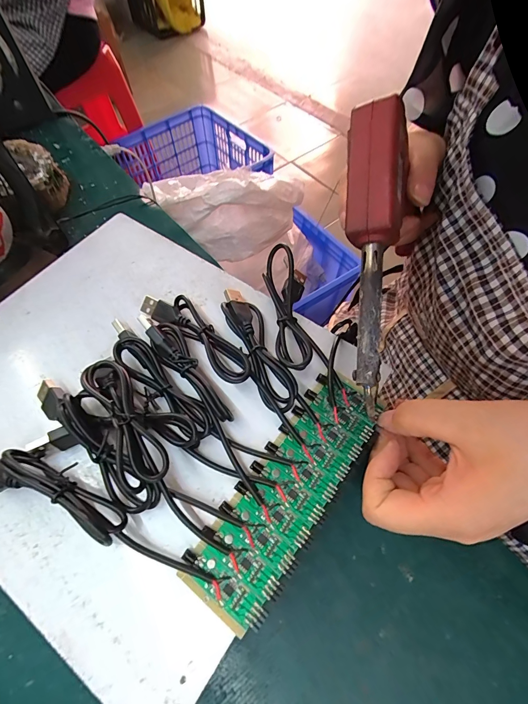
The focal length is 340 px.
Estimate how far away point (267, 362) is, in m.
0.212
